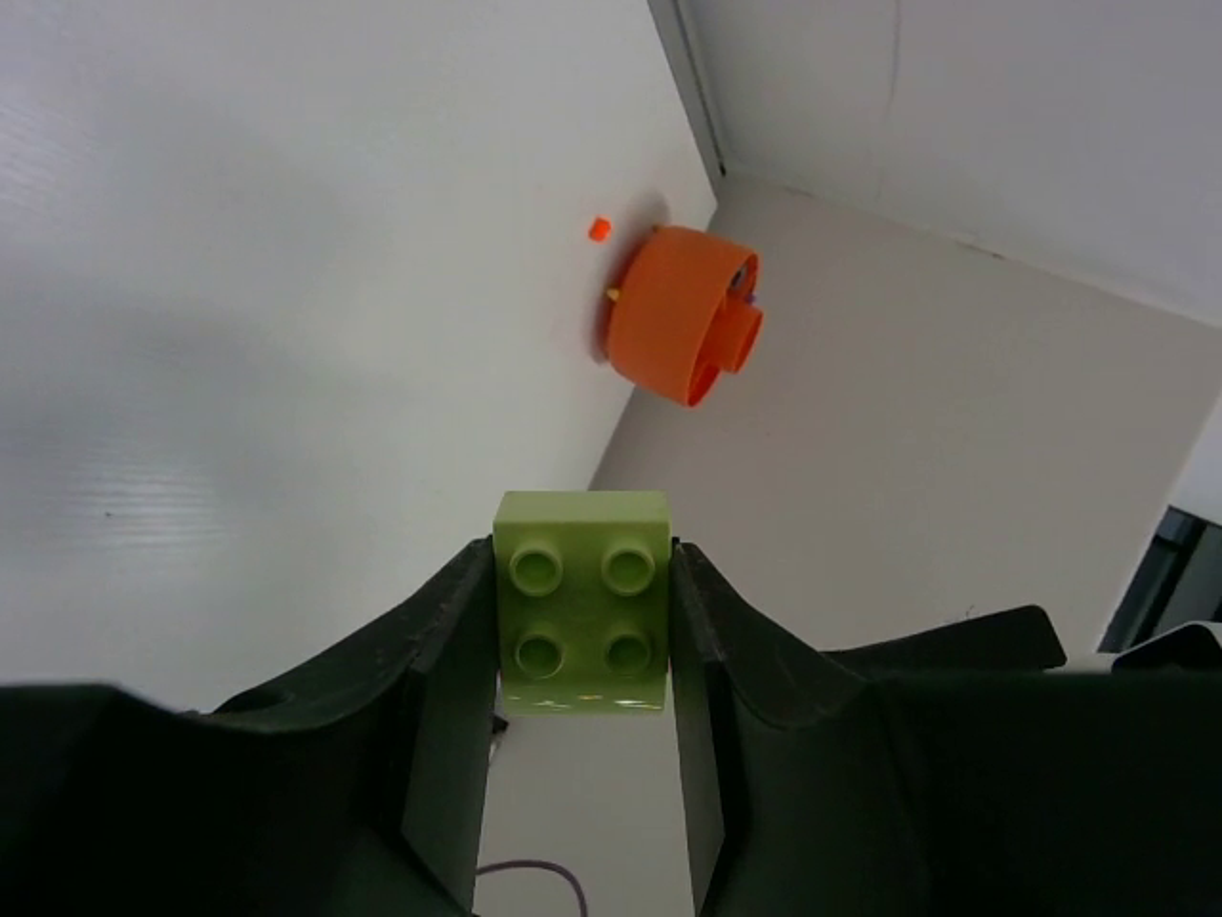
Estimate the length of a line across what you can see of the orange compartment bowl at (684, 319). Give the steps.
Physical size ≈ 14.0 cm
Edges: (651, 391), (715, 237)
Apparent size = √((715 - 651)² + (391 - 237)²) = 167 px
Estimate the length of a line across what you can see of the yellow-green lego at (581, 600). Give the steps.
Physical size ≈ 4.3 cm
Edges: (581, 491), (581, 711)
Apparent size = 711 - 491 = 220 px
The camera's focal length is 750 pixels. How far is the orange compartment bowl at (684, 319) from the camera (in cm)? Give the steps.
Depth = focal length · physical size / apparent size = 750 · 14.0 / 167 = 62.9 cm
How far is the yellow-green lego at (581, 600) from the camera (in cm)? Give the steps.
Depth = focal length · physical size / apparent size = 750 · 4.3 / 220 = 14.7 cm
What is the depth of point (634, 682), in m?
0.143
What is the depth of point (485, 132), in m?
0.386
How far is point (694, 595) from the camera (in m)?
0.108
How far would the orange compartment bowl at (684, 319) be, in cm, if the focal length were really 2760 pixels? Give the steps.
Depth = focal length · physical size / apparent size = 2760 · 14.0 / 167 = 231.4 cm
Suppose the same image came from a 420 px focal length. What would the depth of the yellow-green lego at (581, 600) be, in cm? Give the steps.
Depth = focal length · physical size / apparent size = 420 · 4.3 / 220 = 8.2 cm
